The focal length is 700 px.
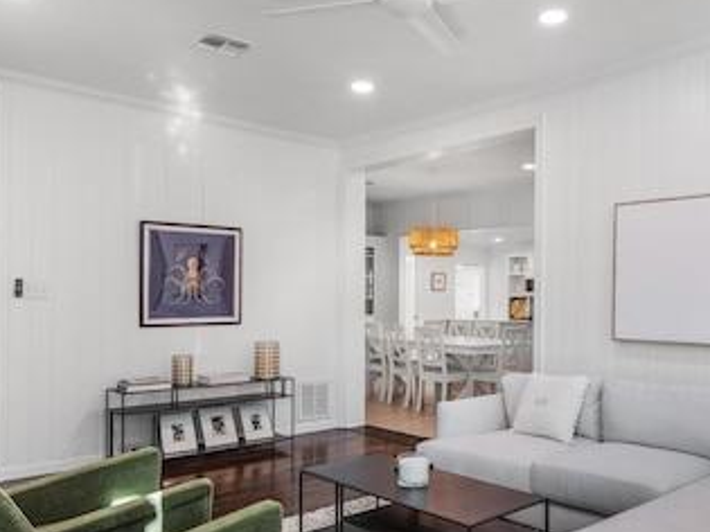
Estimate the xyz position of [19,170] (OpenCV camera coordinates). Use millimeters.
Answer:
(-2247, -639, 5219)

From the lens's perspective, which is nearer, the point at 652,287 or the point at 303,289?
the point at 652,287

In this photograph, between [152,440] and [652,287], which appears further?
[152,440]

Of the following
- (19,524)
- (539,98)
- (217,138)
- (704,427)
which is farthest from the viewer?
(217,138)

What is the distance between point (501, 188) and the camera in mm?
9640

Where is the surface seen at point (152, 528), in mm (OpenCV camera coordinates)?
(-676, 900, 2455)

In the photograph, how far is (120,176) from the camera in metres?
5.64

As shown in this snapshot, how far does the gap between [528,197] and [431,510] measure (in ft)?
23.5

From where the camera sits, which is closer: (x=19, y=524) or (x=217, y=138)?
(x=19, y=524)

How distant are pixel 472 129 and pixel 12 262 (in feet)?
11.2

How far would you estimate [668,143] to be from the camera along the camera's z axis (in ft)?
13.3

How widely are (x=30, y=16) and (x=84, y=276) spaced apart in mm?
1956

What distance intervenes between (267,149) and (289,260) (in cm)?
99

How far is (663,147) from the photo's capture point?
4080 mm

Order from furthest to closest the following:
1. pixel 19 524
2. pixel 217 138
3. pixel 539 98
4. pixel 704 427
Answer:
pixel 217 138 → pixel 539 98 → pixel 704 427 → pixel 19 524

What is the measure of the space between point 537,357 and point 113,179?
3.43 metres

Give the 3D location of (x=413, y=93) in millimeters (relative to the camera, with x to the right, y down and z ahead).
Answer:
(459, -1268, 5216)

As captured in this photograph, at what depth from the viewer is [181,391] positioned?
18.8ft

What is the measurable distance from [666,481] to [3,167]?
4650mm

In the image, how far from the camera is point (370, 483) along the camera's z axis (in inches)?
127

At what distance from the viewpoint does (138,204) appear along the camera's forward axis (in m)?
5.73

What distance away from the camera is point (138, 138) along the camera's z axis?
573cm

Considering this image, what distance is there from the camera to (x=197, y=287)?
594 centimetres
